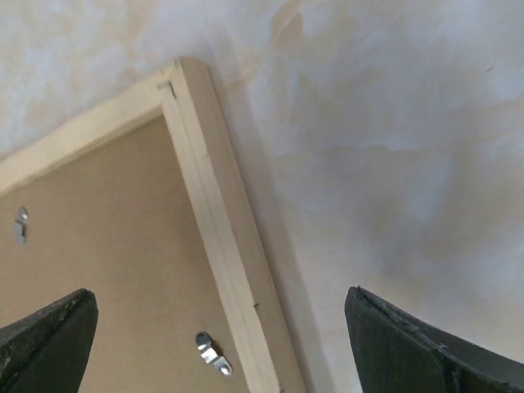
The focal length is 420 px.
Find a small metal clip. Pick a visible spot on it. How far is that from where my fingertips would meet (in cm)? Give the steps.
Where the fingertips would meet: at (220, 296), depth: about 14.9 cm
Small metal clip: at (212, 356), depth: about 19.8 cm
Ahead = object depth - fingertip depth = 19.8 - 14.9 = 4.9 cm
Right of the fingertips: about -0.5 cm
Down from the fingertips: about 3.5 cm
Total distance = sqrt(ahead^2 + right^2 + down^2) = sqrt(4.9^2 + (-0.5)^2 + 3.5^2) = 6.0 cm
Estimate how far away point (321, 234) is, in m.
0.17
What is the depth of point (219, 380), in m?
0.20
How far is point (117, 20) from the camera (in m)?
0.20
